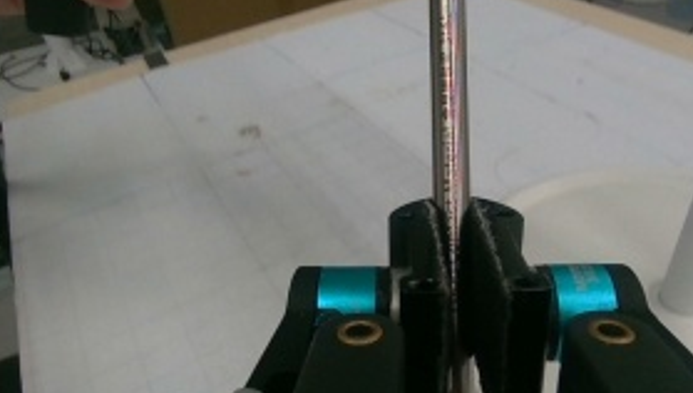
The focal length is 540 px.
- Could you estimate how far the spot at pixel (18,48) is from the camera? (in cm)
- 248.3 centimeters or so.
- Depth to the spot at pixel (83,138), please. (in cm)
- Somewhere near 45.5 centimeters.
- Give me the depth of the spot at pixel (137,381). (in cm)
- Depth: 25.0 centimeters.
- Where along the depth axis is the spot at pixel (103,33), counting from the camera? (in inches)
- About 87.9 inches from the camera.
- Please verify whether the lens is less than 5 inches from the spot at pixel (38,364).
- No.
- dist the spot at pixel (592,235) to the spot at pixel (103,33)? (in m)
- Close to 2.333 meters.
